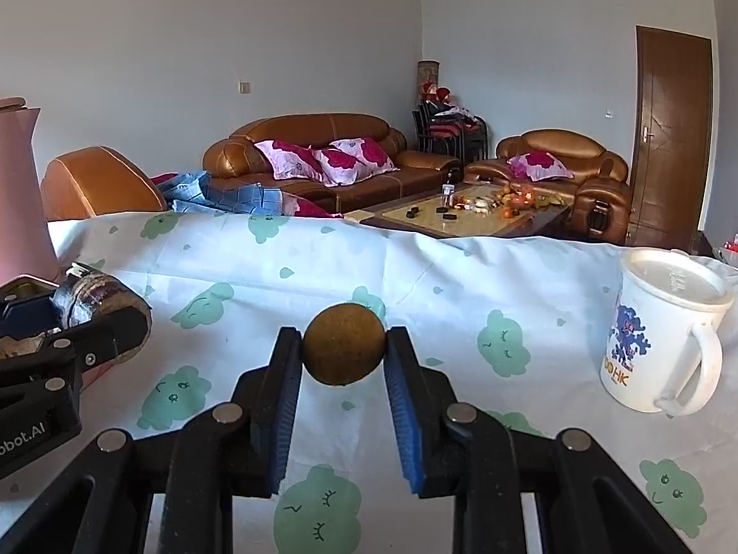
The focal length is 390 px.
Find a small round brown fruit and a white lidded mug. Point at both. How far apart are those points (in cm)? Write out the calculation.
Small round brown fruit: pixel (345, 352), depth ≈ 11.2 cm
White lidded mug: pixel (663, 329), depth ≈ 17.3 cm
Offset across the image ≈ 20.1 cm
Depth offset = 17.3 - 11.2 = 6.1 cm
Distance = sqrt(offset across the image^2 + depth offset^2) = sqrt(20.1^2 + 6.1^2) = 21.0 cm
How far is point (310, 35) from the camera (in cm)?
311.9
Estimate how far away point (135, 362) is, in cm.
26.3
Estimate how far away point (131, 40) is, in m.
2.067
